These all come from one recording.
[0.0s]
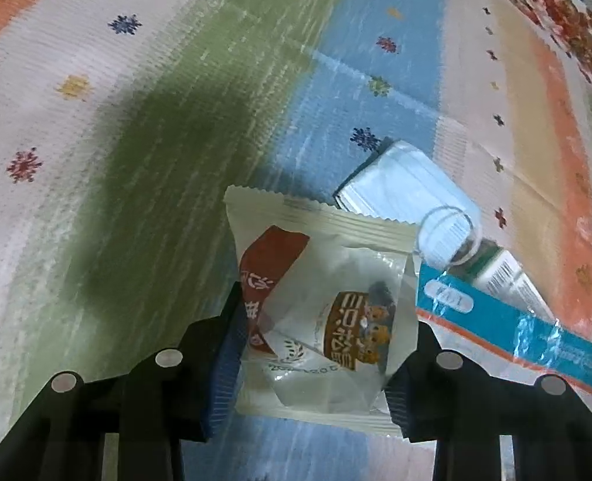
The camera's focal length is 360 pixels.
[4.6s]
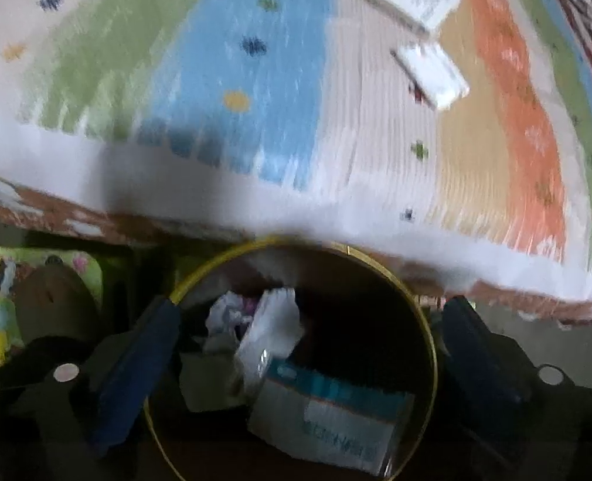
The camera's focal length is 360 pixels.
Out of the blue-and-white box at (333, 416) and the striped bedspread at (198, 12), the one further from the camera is the blue-and-white box.
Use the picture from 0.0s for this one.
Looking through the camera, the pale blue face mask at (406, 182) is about 8.7 in away.
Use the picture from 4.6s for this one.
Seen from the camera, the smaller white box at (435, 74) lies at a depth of 11.0 in.
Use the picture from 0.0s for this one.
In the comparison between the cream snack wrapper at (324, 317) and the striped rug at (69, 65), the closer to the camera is the cream snack wrapper.
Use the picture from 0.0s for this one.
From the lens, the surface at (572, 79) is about 19.2 in away.
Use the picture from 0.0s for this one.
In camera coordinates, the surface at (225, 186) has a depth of 7.8 in.
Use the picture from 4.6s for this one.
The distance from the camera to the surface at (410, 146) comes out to 10.3 in.
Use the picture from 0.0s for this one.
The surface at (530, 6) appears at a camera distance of 19.9 in.
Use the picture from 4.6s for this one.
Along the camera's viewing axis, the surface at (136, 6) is 8.7 in out.
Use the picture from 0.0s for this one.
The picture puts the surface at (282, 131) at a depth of 8.7 in.
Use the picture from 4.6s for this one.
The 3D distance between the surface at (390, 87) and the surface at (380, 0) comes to 4.3 in.
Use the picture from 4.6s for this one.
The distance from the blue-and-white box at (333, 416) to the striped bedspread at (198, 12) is 15.0 in.
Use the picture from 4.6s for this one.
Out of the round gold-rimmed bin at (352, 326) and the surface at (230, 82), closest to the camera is the surface at (230, 82).
